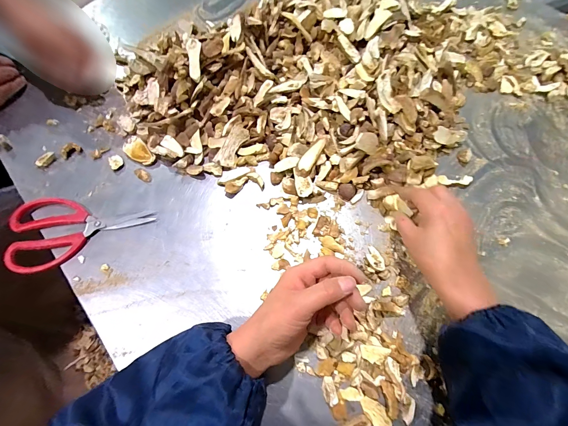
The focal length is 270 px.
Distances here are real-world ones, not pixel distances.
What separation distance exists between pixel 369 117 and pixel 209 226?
0.279 metres

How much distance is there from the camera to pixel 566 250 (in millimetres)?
370

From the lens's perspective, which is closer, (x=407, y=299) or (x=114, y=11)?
(x=407, y=299)

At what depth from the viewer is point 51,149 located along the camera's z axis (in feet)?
1.448

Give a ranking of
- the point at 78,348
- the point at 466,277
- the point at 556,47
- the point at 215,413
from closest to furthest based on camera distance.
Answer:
the point at 215,413 < the point at 466,277 < the point at 556,47 < the point at 78,348

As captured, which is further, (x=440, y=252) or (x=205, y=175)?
(x=205, y=175)

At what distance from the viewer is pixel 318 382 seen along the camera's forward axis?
30.2cm

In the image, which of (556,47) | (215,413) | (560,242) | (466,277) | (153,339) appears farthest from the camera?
(556,47)

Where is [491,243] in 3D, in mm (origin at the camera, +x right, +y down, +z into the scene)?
(288, 42, 374)

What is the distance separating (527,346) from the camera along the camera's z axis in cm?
21.2

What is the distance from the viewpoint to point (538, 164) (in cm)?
43.0

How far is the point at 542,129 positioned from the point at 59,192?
789 mm

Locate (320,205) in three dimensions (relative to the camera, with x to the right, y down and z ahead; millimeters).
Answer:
(53, -11, 393)

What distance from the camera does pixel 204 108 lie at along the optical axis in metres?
0.440

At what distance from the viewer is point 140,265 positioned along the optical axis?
1.171 feet

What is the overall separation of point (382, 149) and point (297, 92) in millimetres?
186

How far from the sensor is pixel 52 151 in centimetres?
43.8

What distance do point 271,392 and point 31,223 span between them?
38.6 centimetres

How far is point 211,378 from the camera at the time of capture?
9.21 inches

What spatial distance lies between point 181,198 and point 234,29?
0.293 metres

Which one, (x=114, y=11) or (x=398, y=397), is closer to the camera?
(x=398, y=397)

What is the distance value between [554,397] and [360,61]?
44.2cm

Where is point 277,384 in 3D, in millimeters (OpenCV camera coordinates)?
(-7, 192, 303)
